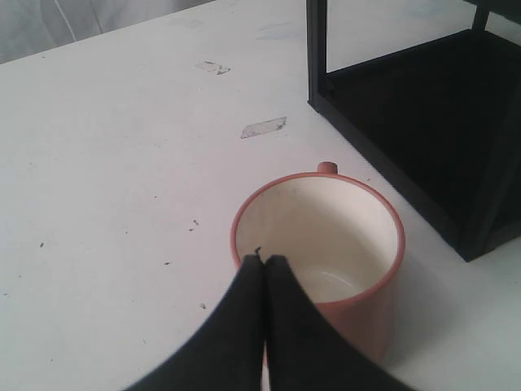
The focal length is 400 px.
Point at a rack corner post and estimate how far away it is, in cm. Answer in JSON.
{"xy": [317, 48], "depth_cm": 38.4}
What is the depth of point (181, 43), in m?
0.61
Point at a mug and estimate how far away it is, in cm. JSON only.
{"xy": [358, 243], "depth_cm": 22.8}
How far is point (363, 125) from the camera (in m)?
0.36
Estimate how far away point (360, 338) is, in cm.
18.6
